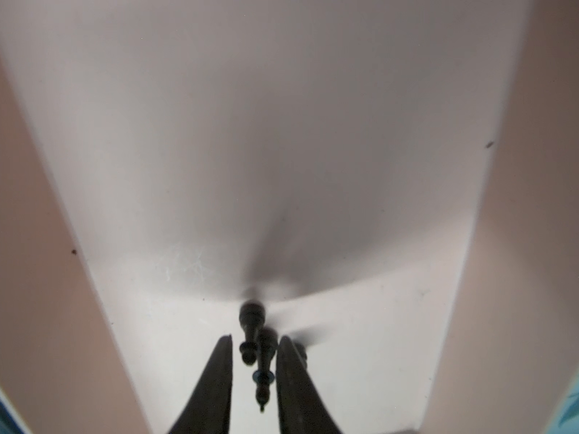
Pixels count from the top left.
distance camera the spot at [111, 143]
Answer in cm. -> 8 cm from the camera.
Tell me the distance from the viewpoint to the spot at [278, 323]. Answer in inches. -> It's roughly 5 in from the lens.
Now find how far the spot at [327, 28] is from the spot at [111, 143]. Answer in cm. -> roughly 8 cm
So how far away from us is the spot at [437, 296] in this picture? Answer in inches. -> The depth is 5 in.
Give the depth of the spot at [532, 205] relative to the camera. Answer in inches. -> It's 4 in away.
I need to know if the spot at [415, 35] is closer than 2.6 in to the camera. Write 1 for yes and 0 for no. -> 0
